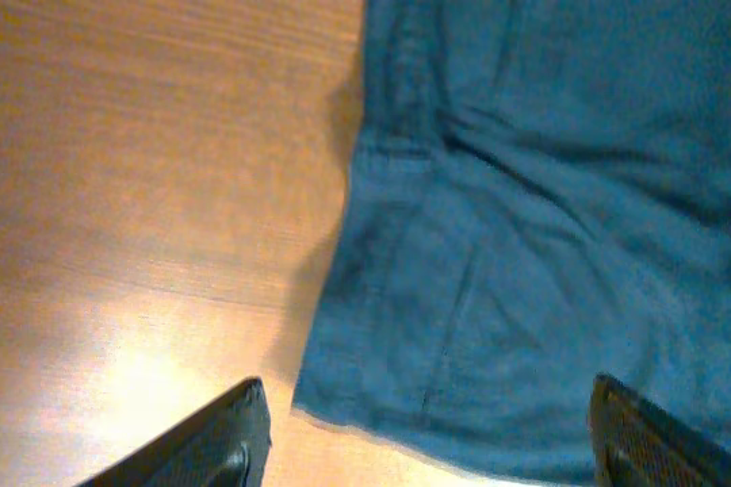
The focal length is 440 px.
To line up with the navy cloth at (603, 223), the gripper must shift right.
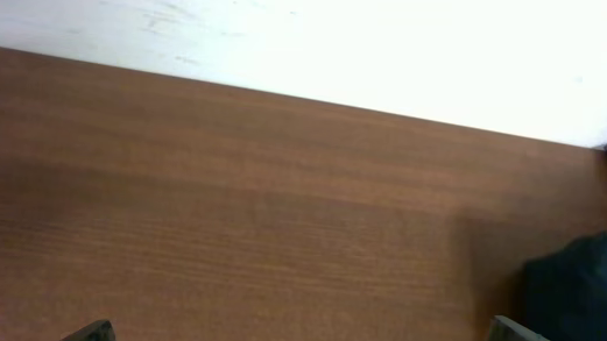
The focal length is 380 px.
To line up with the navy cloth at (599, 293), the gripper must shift right.
